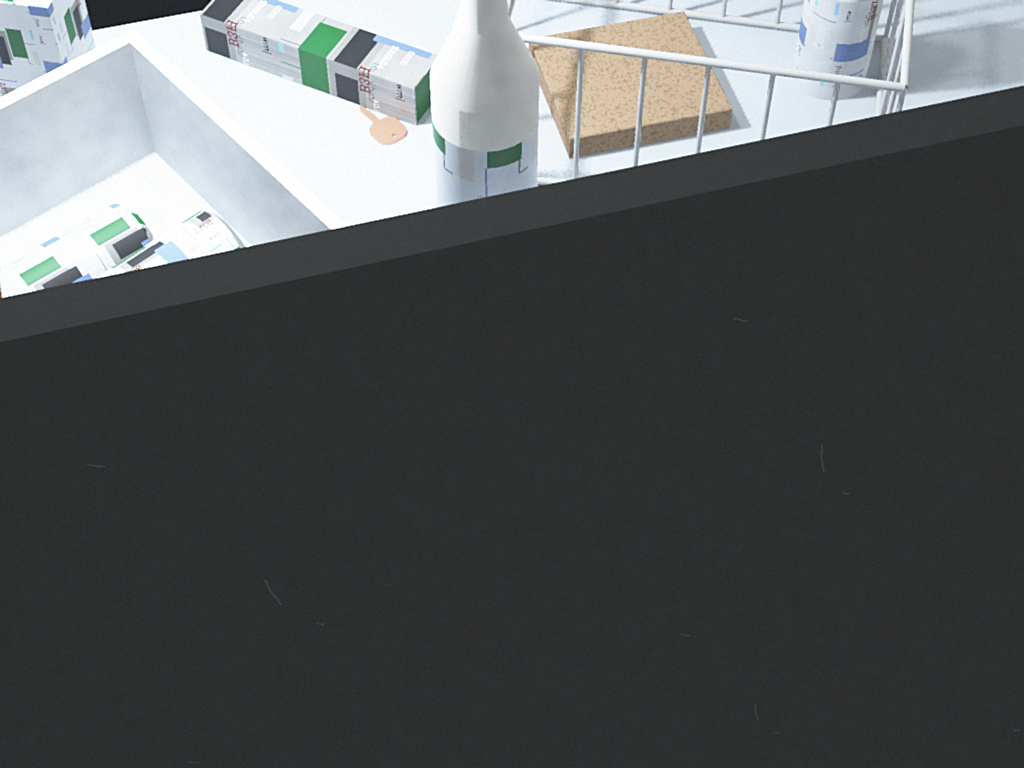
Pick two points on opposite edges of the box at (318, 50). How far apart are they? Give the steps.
Actual span ≈ 6.0 cm
Endpoints: (306, 85), (330, 18)
Apparent span = sqrt((330 - 306)^2 + (85 - 18)^2) = 71 px
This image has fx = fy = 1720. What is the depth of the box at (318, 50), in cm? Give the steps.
Depth = focal length * actual span / apparent span = 1720 * 6.0 / 71 = 145.4 cm
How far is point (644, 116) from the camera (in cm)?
139.8
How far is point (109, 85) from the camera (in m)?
1.32
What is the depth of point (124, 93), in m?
1.33
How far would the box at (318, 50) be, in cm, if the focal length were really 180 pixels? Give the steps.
Depth = focal length * actual span / apparent span = 180 * 6.0 / 71 = 15.2 cm
